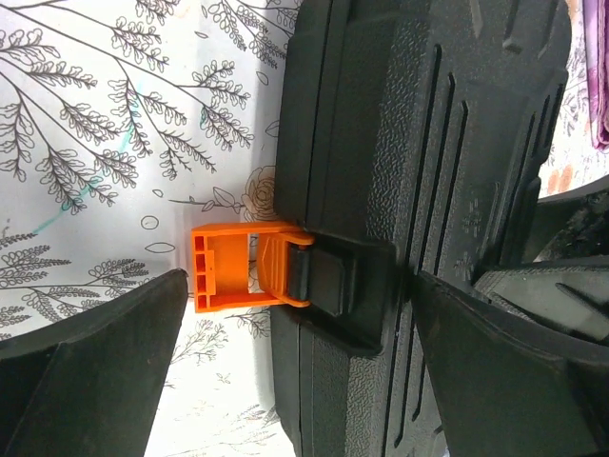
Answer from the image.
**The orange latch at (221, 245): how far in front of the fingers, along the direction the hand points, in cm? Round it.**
1 cm

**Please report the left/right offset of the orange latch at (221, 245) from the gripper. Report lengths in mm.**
left: 31 mm

